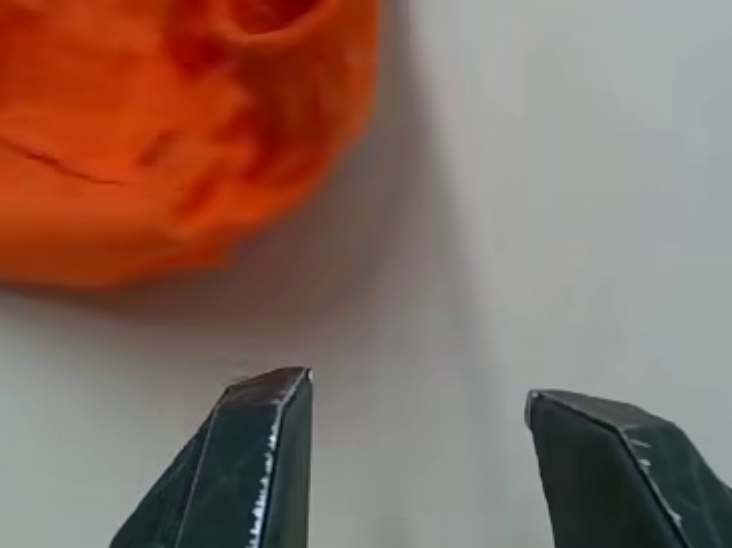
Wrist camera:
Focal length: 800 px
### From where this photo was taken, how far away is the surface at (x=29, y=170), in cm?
Its depth is about 22.3 centimeters.

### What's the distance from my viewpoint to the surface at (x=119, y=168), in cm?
The camera is 22.3 centimeters from the surface at (x=119, y=168).

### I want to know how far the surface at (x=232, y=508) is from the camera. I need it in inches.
Somewhere near 2.5 inches.

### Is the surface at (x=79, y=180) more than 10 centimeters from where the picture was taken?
Yes.

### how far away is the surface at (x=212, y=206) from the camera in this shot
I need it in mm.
I'd say 204 millimeters.

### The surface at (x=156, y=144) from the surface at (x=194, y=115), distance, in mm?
14 millimeters

